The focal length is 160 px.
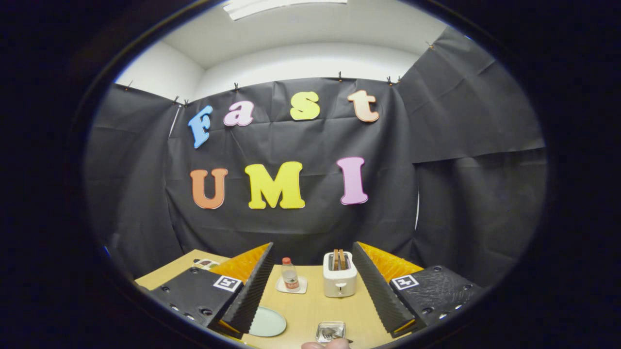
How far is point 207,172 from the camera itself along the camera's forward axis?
87.5 centimetres

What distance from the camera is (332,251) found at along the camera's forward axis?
838 mm

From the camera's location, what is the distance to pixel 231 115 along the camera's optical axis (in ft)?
3.05

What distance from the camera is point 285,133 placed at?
0.92 m

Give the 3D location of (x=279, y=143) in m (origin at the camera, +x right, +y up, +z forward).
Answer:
(-0.217, 0.235, 0.909)

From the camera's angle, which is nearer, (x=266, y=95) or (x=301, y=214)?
(x=301, y=214)

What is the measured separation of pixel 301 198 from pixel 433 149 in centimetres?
79.7

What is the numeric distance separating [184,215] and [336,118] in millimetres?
1362

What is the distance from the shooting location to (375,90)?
3.014ft

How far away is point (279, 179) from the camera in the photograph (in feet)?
2.91

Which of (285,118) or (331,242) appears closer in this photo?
(331,242)

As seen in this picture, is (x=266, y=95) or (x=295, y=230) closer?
(x=295, y=230)

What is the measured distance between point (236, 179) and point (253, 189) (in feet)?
0.45

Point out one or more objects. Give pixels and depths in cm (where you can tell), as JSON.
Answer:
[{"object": "white toaster", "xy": [339, 281], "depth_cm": 40.1}, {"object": "square black-and-white marker tag", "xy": [226, 283]}, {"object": "printed card", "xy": [207, 263], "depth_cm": 58.7}, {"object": "small clear bottle", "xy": [290, 274]}, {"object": "wire cutlery holder", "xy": [330, 331]}, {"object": "light wooden table", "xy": [311, 309]}]

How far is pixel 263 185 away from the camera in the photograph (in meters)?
0.88

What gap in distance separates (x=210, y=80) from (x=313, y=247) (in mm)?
1961

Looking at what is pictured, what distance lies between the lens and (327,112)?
93.7 centimetres

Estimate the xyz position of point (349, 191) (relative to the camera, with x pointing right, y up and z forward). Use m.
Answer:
(0.194, -0.095, 0.866)
